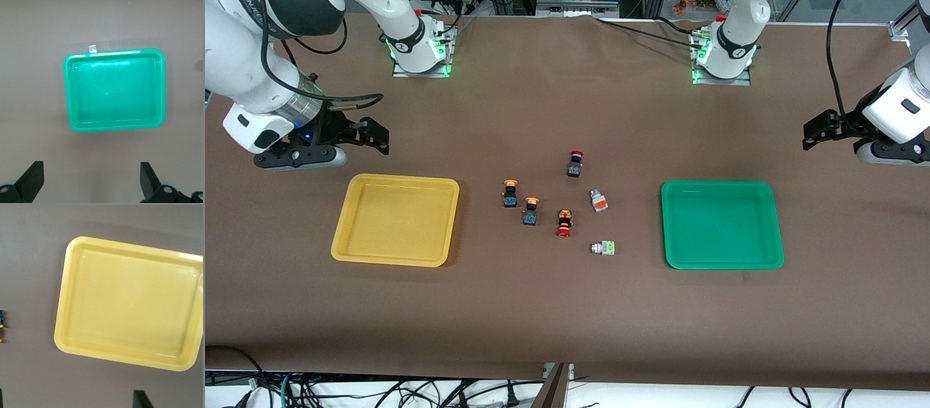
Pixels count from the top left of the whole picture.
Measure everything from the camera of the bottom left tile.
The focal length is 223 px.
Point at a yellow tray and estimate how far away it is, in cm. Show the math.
Location: (135, 357)
Edge pixels: (125, 363), (144, 246)
Size in the image = sqrt((144 - 125)**2 + (363 - 246)**2) = 119 px
Physical size ~ 26.7 cm
Distance = focal length * physical size / size in the image = 223 * 26.7 / 119 = 50.0 cm
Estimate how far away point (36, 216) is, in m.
0.502
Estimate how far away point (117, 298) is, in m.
0.521
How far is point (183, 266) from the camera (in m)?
0.502
